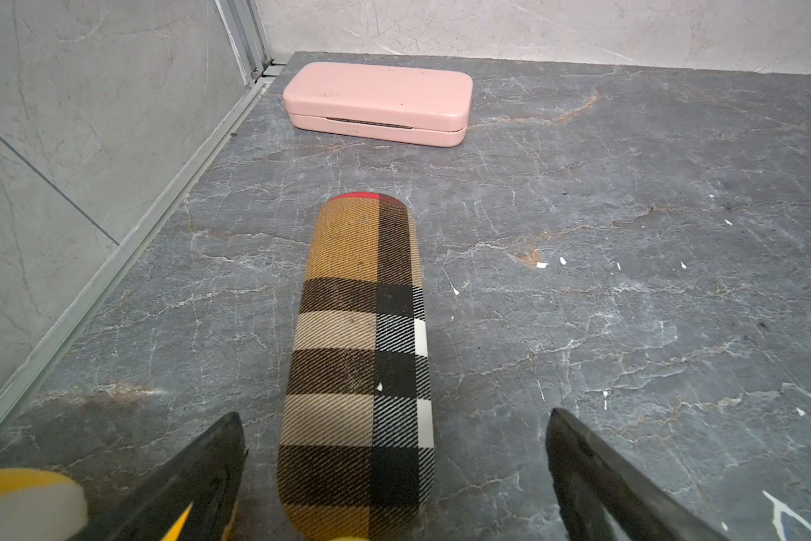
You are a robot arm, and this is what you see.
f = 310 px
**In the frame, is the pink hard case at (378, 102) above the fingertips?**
yes

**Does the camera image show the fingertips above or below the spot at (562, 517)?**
above

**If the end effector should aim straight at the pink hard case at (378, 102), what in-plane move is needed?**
left: 1.3 centimetres; up: 8.4 centimetres

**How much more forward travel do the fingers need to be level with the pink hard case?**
21.5 centimetres

